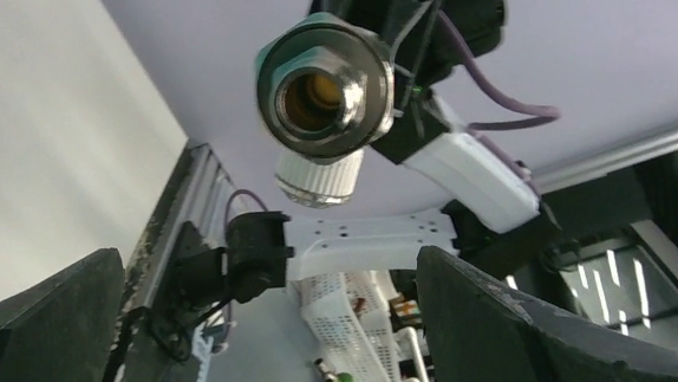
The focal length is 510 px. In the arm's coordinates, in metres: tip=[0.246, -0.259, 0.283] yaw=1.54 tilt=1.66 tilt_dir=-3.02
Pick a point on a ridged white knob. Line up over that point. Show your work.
Ridged white knob: pixel (317, 185)
Going straight down, the gripper lands: left of the image
Gap right in the image ≈ 0.051 m
Gap up in the image ≈ 0.087 m
Image right, in the arm's axes = (cos(yaw), sin(yaw)) = (cos(1.54), sin(1.54)) = (0.031, 1.000)
Image up, in the arm's axes = (-sin(yaw), cos(yaw)) = (-1.000, 0.031)
Move = gap right × image right + gap up × image up = 0.051 × (0.031, 1.000) + 0.087 × (-1.000, 0.031) = (-0.085, 0.054) m
Target = tip + move = (0.246, -0.259) + (-0.085, 0.054) = (0.161, -0.205) m
Distance to move = √((-0.085)² + 0.054²) = 0.101 m
Lined up already (within 0.02 m)? 0.101 ≥ 0.02, so no
